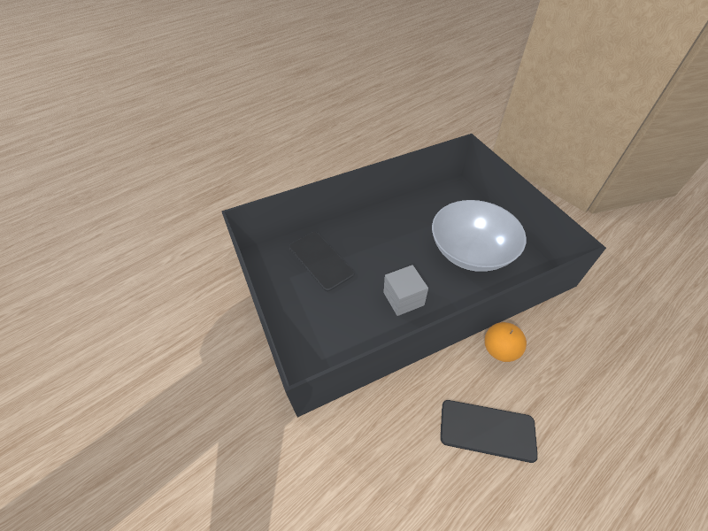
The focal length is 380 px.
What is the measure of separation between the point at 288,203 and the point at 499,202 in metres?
0.486

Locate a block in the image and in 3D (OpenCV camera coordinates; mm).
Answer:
[405,289], at (95, 45, 690)

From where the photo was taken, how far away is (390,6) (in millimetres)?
1743

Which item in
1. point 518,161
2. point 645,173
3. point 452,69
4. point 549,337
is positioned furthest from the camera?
point 452,69

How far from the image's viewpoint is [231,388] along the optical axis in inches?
25.48

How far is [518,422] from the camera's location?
59.5 centimetres

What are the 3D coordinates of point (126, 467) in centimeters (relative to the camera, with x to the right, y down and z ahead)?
(-34.9, 31.0, 57.5)

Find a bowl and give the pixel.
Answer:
(478, 234)

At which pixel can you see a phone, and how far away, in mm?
(488, 431), 588 mm

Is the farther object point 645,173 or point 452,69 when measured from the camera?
point 452,69

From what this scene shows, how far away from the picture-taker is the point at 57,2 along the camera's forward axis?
187.9 centimetres

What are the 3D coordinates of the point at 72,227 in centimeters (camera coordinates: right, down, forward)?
(-67.4, -9.2, 89.8)

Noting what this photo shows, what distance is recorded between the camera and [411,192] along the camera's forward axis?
0.944 meters

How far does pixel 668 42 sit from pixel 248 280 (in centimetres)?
80.5

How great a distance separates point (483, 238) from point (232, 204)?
60.6 centimetres

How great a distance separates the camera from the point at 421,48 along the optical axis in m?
1.462

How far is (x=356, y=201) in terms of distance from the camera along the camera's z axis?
0.885 meters

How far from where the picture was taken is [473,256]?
2.649 ft

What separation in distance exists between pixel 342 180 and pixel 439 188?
0.276 m

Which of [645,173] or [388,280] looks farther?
[645,173]
